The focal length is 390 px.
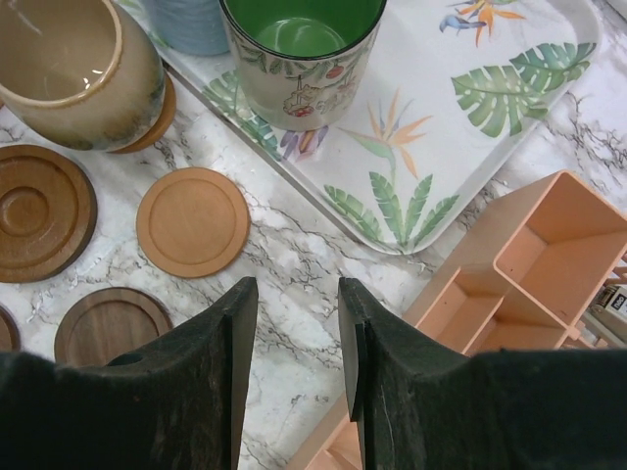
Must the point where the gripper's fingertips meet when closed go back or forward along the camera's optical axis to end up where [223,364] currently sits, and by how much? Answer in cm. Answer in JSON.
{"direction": "back", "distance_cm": 6.0}

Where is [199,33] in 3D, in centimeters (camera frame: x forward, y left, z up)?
(29.8, 9.0, 15.8)

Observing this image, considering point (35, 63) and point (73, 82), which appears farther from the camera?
point (73, 82)

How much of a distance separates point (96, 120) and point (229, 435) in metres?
0.23

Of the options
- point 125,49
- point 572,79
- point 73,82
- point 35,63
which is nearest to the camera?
point 125,49

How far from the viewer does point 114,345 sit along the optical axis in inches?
11.58

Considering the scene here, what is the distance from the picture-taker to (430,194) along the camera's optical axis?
0.33 meters

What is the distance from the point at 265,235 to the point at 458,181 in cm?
17.2

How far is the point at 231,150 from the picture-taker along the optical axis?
0.33 meters

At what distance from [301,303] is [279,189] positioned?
0.10m

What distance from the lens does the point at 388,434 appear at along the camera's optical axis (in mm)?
63

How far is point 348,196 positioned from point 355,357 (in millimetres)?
232

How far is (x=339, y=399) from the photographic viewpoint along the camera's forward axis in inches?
11.95

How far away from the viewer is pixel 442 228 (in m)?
0.31

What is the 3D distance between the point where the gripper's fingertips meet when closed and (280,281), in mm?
167

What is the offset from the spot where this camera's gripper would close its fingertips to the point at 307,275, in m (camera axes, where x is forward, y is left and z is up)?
(0.167, 0.000, -0.013)

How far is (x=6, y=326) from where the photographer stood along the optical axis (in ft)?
0.95

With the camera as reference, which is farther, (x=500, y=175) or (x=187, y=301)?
(x=500, y=175)

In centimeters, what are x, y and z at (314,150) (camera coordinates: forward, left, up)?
(32.5, 0.0, 7.3)

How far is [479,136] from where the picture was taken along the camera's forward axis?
13.25 inches

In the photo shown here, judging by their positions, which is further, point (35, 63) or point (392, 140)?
point (392, 140)

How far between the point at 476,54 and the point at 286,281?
26.5 centimetres

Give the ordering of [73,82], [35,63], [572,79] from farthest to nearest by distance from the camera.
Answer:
[572,79] > [73,82] > [35,63]

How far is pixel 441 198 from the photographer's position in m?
0.33

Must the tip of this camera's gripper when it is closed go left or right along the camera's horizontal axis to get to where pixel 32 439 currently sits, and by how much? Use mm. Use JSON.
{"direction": "left", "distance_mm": 18}

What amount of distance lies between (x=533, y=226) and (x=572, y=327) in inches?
4.59

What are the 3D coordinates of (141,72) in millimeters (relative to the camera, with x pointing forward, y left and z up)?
(251, 114, 107)
